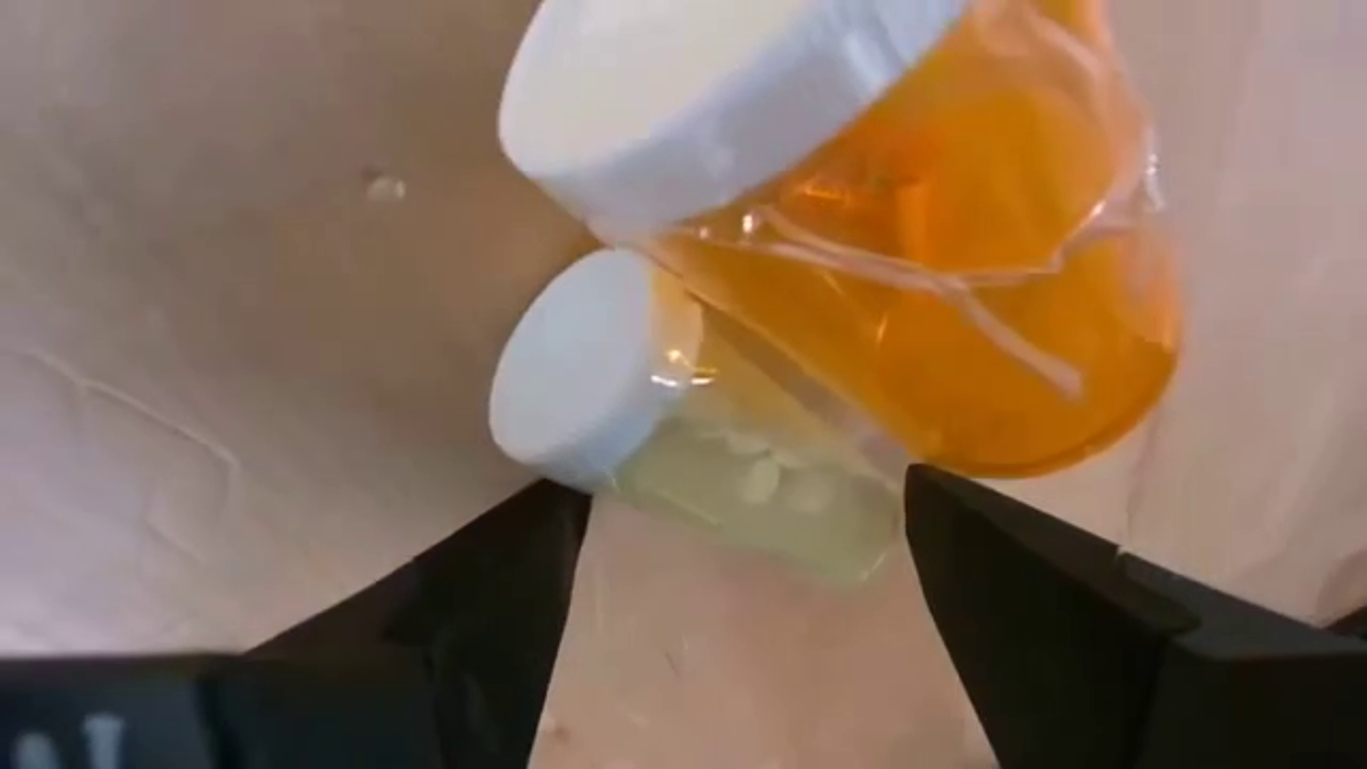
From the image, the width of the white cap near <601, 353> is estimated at 3 centimeters.
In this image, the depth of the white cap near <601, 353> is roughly 8 centimeters.
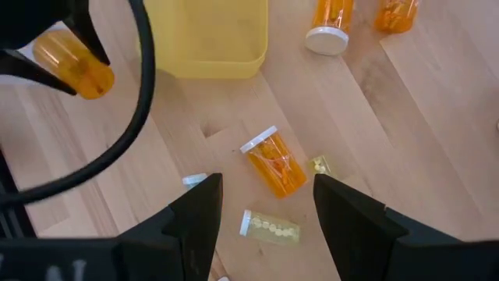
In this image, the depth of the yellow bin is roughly 31 centimeters.
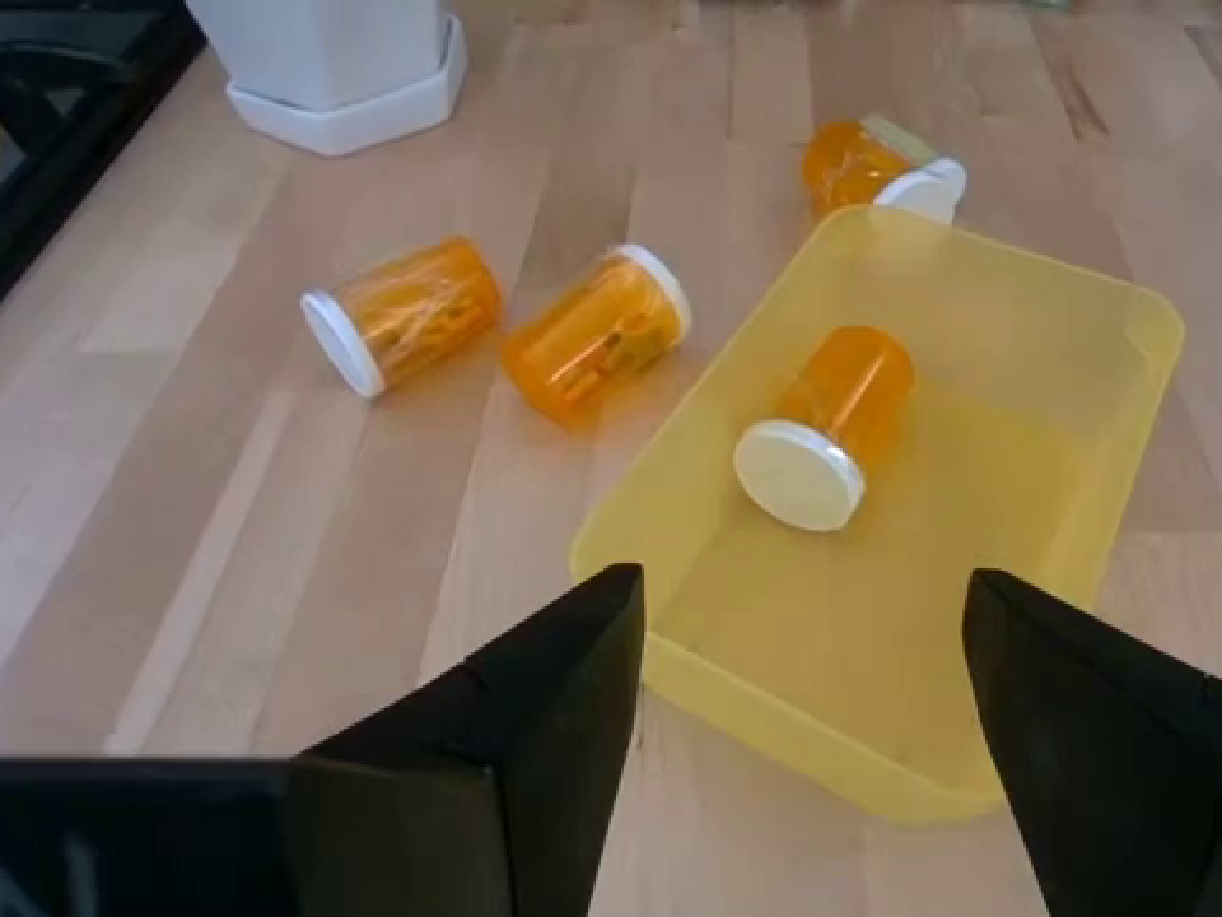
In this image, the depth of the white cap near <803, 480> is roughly 28 centimeters.
